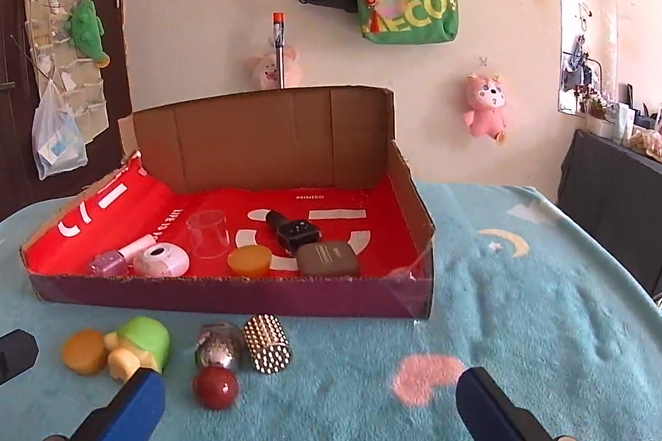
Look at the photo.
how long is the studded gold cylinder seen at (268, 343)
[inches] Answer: Roughly 1.5 inches.
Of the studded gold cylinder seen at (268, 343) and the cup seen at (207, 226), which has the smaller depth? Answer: The studded gold cylinder sits closer.
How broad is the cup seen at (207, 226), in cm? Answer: 3.5 centimeters, roughly.
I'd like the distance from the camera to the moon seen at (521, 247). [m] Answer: Close to 0.328 meters.
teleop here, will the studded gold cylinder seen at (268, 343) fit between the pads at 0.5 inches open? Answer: no
